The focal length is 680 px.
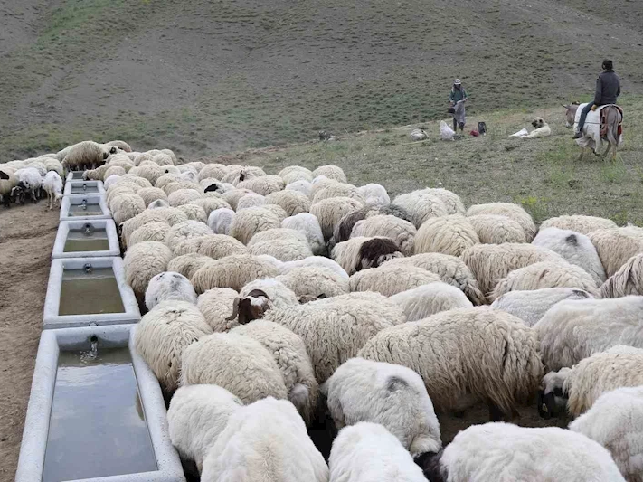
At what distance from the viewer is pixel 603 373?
160 inches

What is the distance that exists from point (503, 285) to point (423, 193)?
10.5ft

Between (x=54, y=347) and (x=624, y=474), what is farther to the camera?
(x=54, y=347)

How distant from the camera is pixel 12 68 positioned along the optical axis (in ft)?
97.4

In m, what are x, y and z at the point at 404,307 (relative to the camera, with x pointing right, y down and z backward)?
(0.69, 0.55, -5.67)

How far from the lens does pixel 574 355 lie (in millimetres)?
4729

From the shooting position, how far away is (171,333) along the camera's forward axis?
556 centimetres

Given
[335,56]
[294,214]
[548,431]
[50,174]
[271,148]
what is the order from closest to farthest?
[548,431] → [294,214] → [50,174] → [271,148] → [335,56]

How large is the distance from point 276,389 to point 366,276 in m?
2.11

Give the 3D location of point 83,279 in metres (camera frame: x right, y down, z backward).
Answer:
(-2.88, 0.47, -8.29)

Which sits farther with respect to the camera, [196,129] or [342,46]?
[342,46]

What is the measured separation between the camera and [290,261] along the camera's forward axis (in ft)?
24.4

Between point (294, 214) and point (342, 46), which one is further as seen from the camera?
point (342, 46)

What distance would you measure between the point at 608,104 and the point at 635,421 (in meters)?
10.5

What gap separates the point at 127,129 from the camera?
80.6 feet

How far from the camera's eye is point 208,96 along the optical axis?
30.5m

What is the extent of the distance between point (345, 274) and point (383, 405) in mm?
2831

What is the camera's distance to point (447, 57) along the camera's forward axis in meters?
34.2

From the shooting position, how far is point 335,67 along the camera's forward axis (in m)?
33.9

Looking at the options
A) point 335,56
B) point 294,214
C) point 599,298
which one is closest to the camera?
point 599,298

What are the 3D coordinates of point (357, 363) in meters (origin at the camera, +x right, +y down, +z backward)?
(0.25, 0.84, -4.66)

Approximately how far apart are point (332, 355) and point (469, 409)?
1104mm

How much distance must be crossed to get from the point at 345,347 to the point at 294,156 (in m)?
13.6
